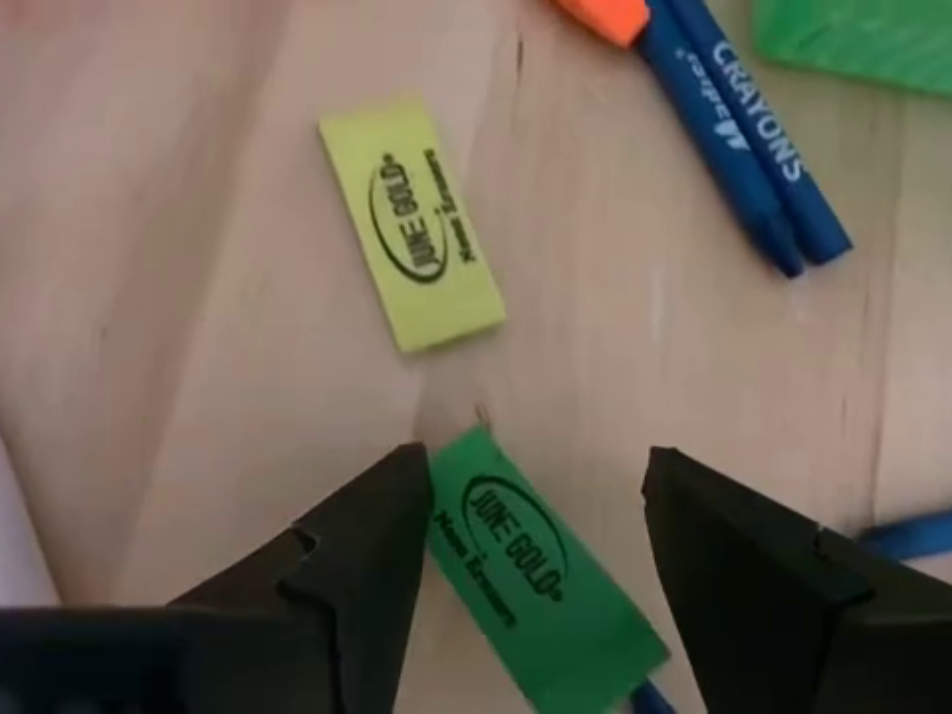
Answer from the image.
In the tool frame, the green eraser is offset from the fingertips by 0mm left, 16mm down and 5mm back.
